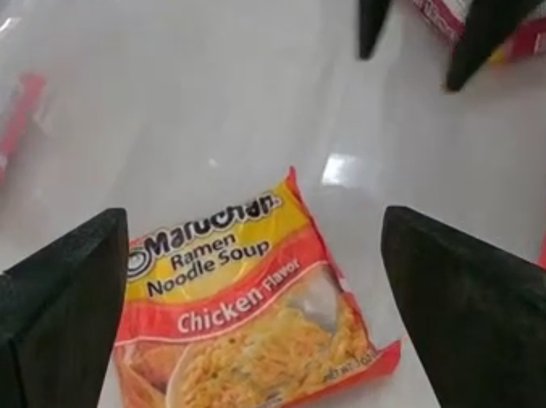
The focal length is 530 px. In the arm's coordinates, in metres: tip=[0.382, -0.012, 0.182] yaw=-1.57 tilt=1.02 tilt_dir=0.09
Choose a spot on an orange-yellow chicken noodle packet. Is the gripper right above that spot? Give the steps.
Orange-yellow chicken noodle packet: at (246, 318)
Going straight down, the gripper lands at: (287, 404)
Gap right in the image ≈ -0.016 m
Gap up in the image ≈ 0.037 m
Image right, in the arm's axes = (cos(yaw), sin(yaw)) = (cos(-1.57), sin(-1.57)) = (0.001, -1.000)
Image up, in the arm's axes = (-sin(yaw), cos(yaw)) = (1.000, 0.001)
Move = gap right · image right + gap up · image up = -0.016 · (0.001, -1.000) + 0.037 · (1.000, 0.001) = (0.037, 0.016) m
Target = tip + move = (0.382, -0.012) + (0.037, 0.016) = (0.419, 0.004) m
Distance to move = √(0.037² + 0.016²) = 0.040 m
Lined up (within 0.02 m)? 0.040 ≥ 0.02, so no
